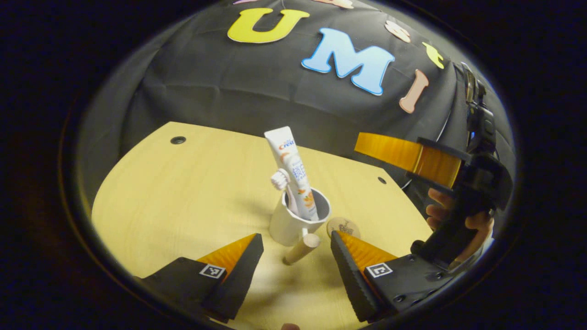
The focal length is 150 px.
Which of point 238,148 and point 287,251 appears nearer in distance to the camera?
point 287,251

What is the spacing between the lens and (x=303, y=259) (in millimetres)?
208

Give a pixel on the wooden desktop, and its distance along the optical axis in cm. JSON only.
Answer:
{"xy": [192, 192], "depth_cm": 24.6}

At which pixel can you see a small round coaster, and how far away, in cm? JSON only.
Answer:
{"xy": [343, 226], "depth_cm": 30.1}

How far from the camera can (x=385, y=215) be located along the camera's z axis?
1.251ft

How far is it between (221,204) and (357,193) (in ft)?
1.298

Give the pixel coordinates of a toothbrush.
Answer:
(279, 179)

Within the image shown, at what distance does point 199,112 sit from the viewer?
498mm

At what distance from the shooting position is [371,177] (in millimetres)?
590

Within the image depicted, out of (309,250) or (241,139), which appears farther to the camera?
(241,139)

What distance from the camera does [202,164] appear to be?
32.6 centimetres

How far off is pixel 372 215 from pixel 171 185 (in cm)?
52.1

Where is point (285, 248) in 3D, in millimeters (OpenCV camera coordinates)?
(-15, 158, 220)

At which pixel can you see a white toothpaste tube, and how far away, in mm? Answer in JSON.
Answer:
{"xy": [291, 166], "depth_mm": 161}

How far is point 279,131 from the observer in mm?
156

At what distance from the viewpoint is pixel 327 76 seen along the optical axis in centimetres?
45.9

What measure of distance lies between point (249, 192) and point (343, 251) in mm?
253

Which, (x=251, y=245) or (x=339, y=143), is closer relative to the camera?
(x=251, y=245)

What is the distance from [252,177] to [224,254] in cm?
27.7

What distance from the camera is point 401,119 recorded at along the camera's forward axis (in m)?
0.520

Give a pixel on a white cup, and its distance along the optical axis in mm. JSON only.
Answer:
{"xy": [289, 226], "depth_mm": 194}

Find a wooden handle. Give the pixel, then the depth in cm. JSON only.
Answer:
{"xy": [300, 249], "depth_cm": 15.8}

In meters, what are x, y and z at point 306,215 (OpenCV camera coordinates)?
(0.018, 0.074, 0.193)
